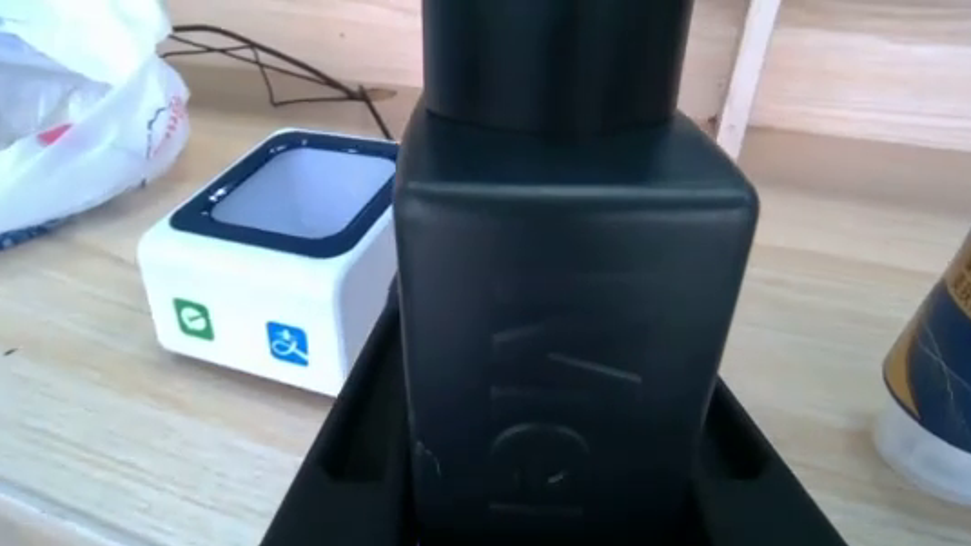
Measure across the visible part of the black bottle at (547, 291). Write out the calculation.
True span ≈ 3.4 cm
Edge pixels: (402, 291), (737, 291)
Span in the image = 737 - 402 = 335 px
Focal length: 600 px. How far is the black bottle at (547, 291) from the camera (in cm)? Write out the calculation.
Depth = focal length × true span / span in the image = 600 × 3.4 / 335 = 6.1 cm
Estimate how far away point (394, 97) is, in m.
0.576
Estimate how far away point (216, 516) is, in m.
0.202
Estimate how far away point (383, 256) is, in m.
0.233
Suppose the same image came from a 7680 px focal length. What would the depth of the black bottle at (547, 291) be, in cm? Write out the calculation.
Depth = focal length × true span / span in the image = 7680 × 3.4 / 335 = 77.9 cm
